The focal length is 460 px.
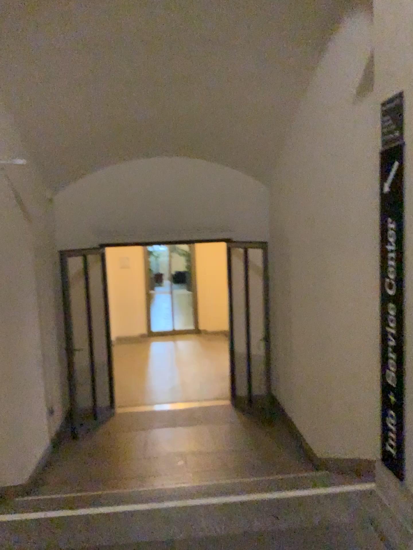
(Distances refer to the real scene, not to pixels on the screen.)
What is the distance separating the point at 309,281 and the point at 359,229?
1.27 m

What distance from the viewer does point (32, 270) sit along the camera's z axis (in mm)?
4789

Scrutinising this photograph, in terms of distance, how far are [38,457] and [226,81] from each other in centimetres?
409

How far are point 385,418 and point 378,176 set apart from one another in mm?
1129

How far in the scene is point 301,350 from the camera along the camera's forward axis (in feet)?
16.2

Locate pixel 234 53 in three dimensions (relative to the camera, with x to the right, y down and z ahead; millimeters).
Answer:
(242, -1963, 4137)

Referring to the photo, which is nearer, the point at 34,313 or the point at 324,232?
the point at 324,232

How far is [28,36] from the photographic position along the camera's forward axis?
3699mm

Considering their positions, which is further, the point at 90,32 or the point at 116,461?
the point at 116,461

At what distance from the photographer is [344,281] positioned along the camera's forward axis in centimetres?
359

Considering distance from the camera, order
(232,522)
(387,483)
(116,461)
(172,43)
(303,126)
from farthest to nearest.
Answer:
(116,461) → (303,126) → (172,43) → (232,522) → (387,483)

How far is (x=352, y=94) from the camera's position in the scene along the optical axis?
3.19 metres

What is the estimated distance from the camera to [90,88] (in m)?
4.45

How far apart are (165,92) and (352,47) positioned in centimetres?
207

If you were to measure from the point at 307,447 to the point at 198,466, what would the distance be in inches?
44.4

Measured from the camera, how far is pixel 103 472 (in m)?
4.52

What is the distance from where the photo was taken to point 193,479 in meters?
4.38

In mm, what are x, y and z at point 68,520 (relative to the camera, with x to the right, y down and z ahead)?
(-758, 1350, 2535)

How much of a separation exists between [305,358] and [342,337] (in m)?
1.16

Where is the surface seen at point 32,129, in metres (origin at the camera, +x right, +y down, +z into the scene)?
(-1.71, -1.42, 4.54)

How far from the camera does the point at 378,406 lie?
310cm

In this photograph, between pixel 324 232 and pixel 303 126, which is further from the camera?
pixel 303 126

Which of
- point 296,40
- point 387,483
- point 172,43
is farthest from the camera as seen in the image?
point 172,43
